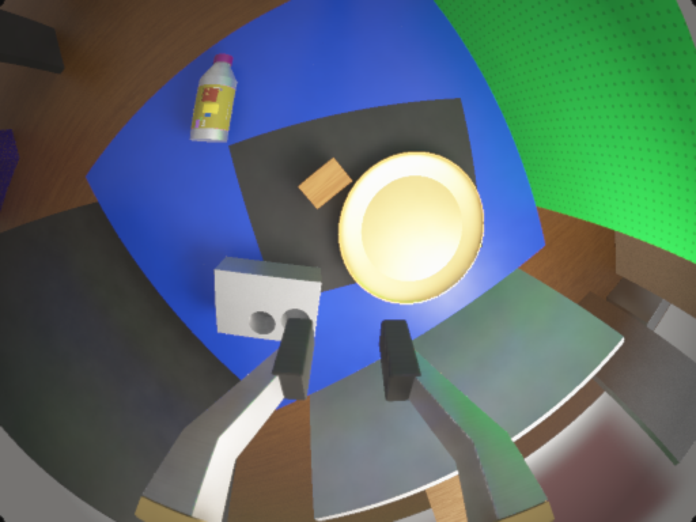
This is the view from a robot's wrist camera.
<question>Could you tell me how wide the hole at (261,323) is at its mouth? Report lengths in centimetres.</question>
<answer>4.5</answer>
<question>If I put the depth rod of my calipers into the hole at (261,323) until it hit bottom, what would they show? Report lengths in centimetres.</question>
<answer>5.7</answer>
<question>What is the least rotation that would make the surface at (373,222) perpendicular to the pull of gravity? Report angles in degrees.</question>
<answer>0</answer>
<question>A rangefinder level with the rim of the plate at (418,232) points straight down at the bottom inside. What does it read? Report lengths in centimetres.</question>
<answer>1.7</answer>
